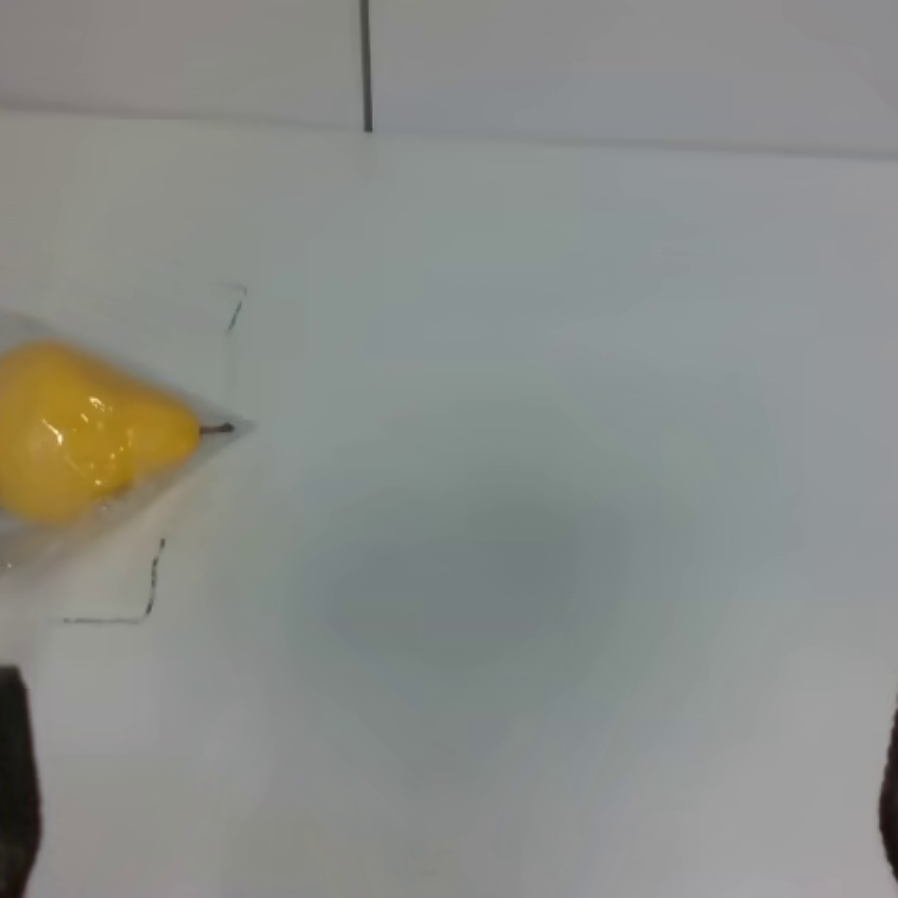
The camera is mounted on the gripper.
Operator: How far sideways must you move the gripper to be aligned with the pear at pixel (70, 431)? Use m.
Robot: 0.150m to the left
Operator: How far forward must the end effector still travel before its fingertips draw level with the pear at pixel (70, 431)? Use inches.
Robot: 13.5in
